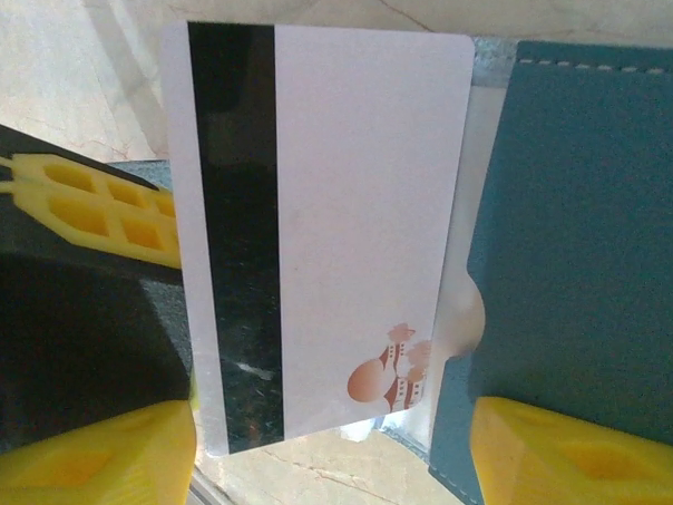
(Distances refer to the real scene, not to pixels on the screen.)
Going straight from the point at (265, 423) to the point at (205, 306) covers 32 mm.
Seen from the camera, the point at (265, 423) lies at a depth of 89 mm.
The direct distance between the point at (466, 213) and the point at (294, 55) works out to 47 mm.
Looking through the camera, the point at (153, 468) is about 72 mm away.
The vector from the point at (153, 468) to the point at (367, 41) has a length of 79 mm.
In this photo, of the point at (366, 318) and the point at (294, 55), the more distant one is the point at (366, 318).
